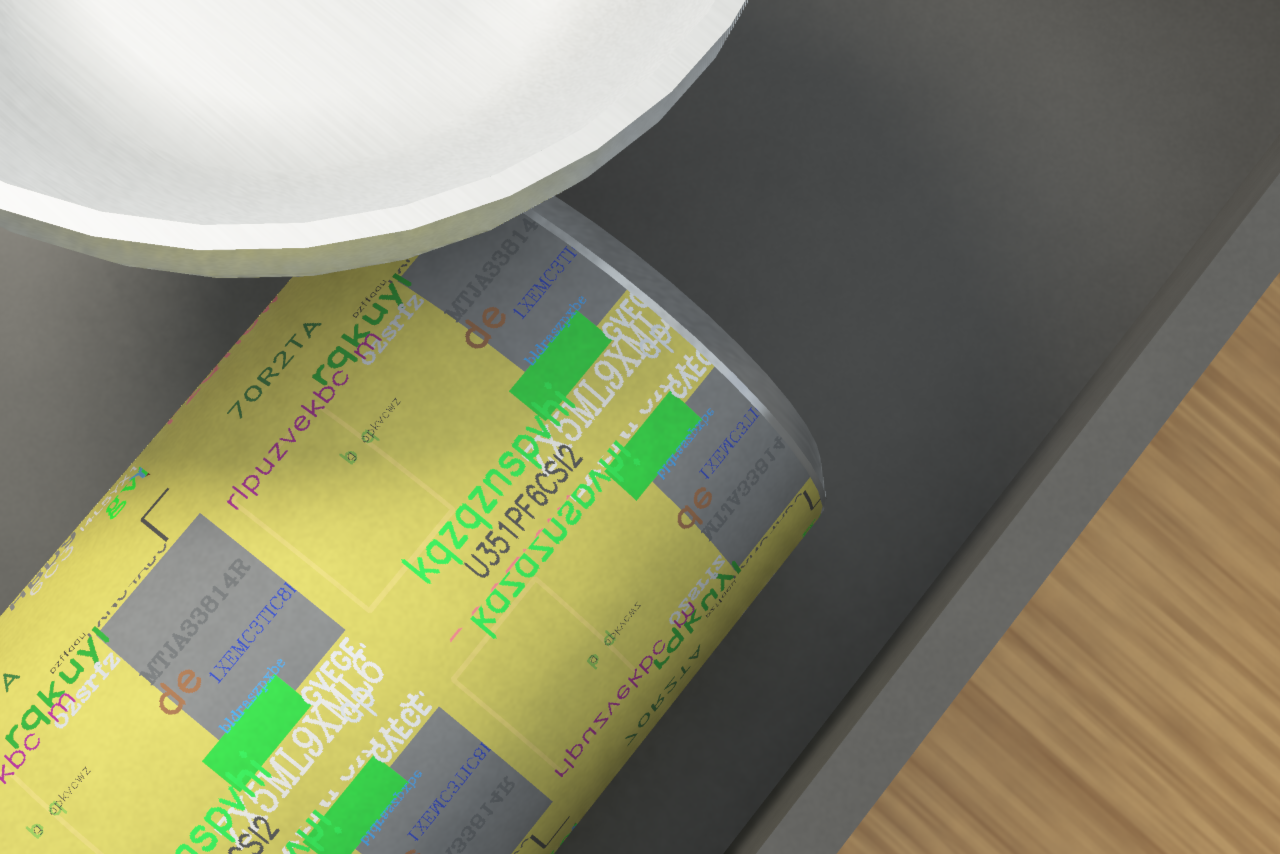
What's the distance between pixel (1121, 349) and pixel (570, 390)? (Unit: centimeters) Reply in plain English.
Somewhere around 9.4 cm.
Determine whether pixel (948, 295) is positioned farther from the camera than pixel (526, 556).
yes
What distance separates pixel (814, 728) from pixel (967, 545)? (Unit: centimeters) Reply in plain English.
Roughly 3.6 cm in a straight line.
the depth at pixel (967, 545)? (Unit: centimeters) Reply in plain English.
Looks like 31.5 cm.
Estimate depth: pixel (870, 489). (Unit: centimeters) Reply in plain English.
Approximately 33.3 cm.
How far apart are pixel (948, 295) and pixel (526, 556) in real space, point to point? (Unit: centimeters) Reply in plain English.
It's about 10.7 cm.
